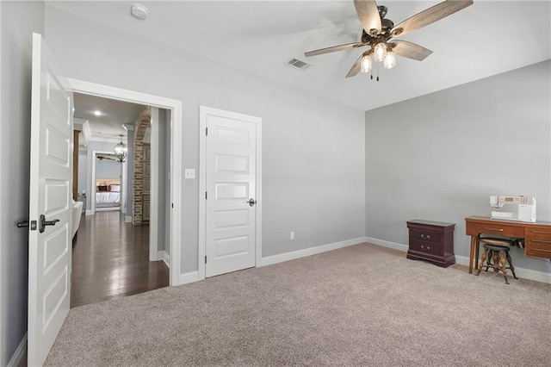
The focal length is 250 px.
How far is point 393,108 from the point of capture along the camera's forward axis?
4.88 meters

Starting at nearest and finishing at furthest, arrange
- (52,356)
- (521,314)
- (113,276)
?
(52,356), (521,314), (113,276)

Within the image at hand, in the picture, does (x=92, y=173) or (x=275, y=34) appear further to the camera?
(x=92, y=173)

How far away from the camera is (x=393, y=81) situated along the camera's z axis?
12.7ft

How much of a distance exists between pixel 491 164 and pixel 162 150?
16.4ft

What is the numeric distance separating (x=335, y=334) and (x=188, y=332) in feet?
3.88

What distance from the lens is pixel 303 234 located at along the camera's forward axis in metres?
4.27

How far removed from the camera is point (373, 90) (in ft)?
14.0

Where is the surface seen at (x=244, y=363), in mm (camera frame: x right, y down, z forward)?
(-206, 1212, 1697)

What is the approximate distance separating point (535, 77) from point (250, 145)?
12.7 feet

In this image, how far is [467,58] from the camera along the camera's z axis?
10.3 ft

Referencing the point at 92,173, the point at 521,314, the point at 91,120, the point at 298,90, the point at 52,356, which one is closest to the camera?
the point at 52,356

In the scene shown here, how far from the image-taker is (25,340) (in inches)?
72.2

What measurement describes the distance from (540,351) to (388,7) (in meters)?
2.99

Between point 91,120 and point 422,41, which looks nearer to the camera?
point 422,41

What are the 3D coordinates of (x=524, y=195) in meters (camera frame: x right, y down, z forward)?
(3.35, 0.16, 3.38)

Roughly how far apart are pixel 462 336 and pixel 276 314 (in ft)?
5.00

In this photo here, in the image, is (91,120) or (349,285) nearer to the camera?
(349,285)

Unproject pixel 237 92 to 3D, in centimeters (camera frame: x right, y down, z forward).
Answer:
(-54, -127, 351)

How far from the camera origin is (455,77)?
3.67 meters

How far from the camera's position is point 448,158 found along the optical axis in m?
4.14

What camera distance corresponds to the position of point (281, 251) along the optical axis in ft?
13.1

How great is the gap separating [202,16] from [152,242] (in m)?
3.23
